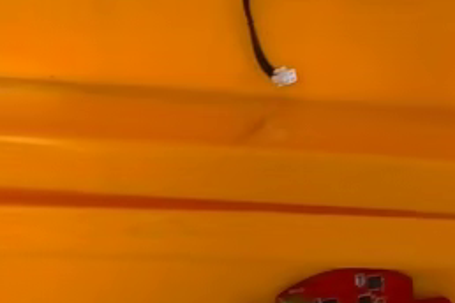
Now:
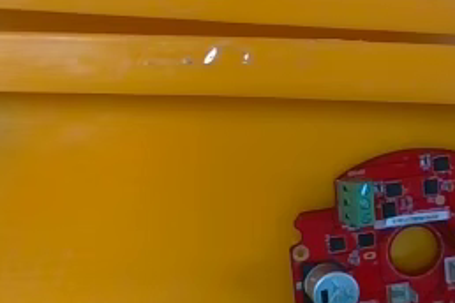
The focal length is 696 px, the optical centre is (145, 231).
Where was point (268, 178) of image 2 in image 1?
[215, 295]
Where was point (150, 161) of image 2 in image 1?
[104, 279]
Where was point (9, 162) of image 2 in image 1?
out of view
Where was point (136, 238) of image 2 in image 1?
out of view
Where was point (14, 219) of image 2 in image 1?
out of view
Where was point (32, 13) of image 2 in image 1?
out of view
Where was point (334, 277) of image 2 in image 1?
out of view
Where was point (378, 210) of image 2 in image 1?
out of view
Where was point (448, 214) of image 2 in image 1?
out of view
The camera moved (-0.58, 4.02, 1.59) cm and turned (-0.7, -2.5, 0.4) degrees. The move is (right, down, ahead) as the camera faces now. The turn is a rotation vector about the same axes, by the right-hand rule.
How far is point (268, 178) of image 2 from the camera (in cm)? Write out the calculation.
In image 1: (215, 295)
Lens distortion: small
With the camera's turn undone = (215, 295) rotated by (0.7, 2.5, -0.4) degrees = (246, 286)
Shift in y = 286 - 178 = 108 px
Pixels from centre = 286 - 231 = 55 px
Depth = (focal length * move down - pixels from centre * move ahead) / shift = (696 * 4.02 - 55 * 1.59) / 108 = (2797.92 - 87.45) / 108 = 2710.47 / 108 = 25.1 cm
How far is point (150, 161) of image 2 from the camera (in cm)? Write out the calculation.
In image 1: (104, 279)
Lens distortion: small
With the camera's turn undone = (104, 279) rotated by (0.7, 2.5, -0.4) degrees = (135, 271)
Shift in y = 271 - 161 = 110 px
Pixels from centre = 271 - 231 = 40 px
Depth = (focal length * move down - pixels from centre * move ahead) / shift = (696 * 4.02 - 40 * 1.59) / 110 = (2797.92 - 63.6) / 110 = 2734.32 / 110 = 24.9 cm
